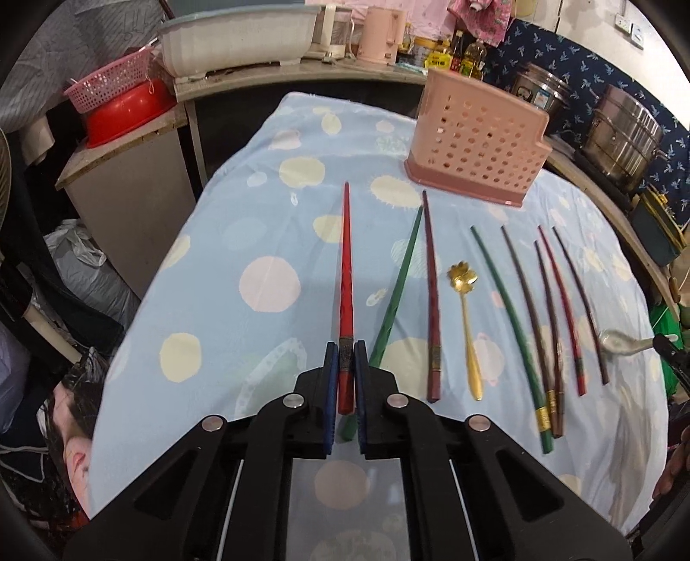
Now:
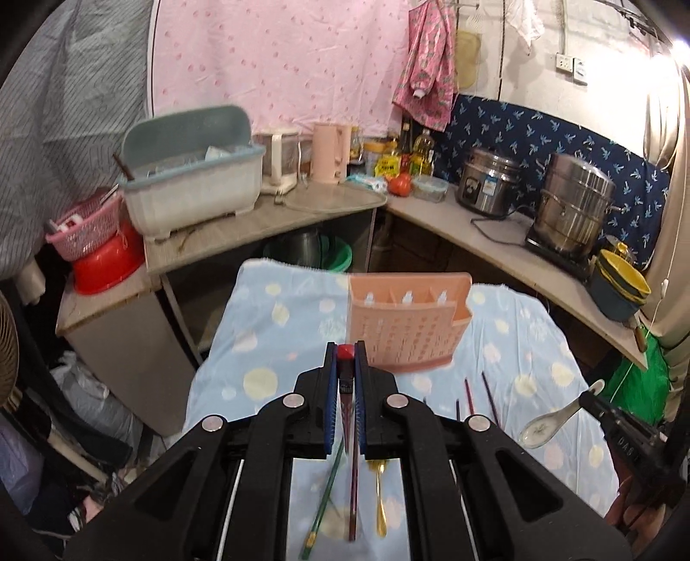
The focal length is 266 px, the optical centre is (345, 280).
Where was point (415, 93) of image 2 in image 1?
[472, 5]
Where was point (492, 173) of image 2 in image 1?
[545, 87]
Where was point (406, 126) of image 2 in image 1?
[460, 33]
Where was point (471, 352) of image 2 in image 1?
[539, 207]
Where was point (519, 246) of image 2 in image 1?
[568, 158]
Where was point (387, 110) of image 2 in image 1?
[441, 16]
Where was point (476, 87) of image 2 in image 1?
[533, 18]
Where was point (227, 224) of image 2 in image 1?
[271, 69]
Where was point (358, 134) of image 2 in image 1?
[409, 31]
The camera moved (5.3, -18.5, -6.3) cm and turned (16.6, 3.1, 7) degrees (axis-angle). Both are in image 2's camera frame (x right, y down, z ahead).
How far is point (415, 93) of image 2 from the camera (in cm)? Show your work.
Match in image 1: (472, 5)
Lens distortion: too large to triangulate
Depth ~ 99.8 cm
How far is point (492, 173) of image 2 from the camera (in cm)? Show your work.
Match in image 1: (545, 87)
Lens distortion: too large to triangulate
Depth ~ 86.5 cm
